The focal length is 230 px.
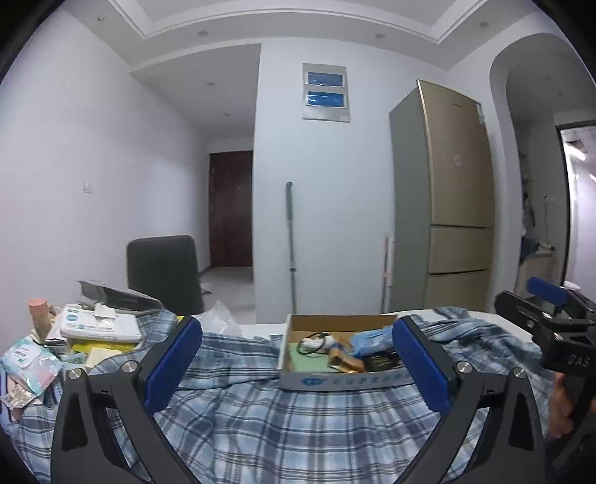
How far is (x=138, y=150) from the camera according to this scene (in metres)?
1.702

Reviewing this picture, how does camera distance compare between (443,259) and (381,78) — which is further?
(381,78)

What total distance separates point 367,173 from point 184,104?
2495mm

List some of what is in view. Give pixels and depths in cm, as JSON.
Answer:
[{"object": "blue plaid shirt", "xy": [283, 421], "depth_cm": 23.3}]

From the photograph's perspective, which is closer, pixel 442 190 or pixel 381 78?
pixel 442 190

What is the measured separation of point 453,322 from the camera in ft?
1.300

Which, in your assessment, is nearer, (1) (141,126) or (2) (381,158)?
(2) (381,158)

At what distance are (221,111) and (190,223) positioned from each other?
1.750 metres

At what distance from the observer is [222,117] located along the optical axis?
2.862m

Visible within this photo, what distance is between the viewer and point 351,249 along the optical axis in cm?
149.3

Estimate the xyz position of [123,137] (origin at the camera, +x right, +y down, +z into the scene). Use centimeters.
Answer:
(-156.9, -102.9, 142.6)

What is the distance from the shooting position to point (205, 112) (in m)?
2.589

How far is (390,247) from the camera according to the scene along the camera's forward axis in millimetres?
1507

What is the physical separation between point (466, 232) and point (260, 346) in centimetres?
119.1

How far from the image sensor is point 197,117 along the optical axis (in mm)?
2729

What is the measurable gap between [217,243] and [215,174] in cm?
130.2

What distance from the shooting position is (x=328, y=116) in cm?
135.4

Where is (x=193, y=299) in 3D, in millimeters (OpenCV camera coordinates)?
(-526, 240, 1052)
